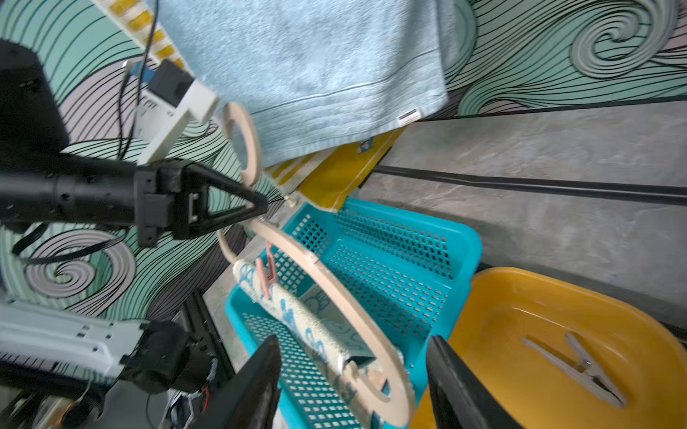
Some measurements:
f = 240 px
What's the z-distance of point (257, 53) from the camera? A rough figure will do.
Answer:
29 centimetres
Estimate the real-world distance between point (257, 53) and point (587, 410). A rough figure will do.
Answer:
48 centimetres
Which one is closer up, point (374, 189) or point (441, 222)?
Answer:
point (441, 222)
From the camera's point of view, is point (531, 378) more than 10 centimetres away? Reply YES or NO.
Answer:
YES
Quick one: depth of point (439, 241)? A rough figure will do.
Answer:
32 centimetres
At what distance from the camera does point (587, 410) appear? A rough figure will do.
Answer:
22 centimetres
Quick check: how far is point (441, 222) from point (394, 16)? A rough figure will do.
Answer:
22 centimetres
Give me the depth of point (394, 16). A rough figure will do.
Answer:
25 centimetres
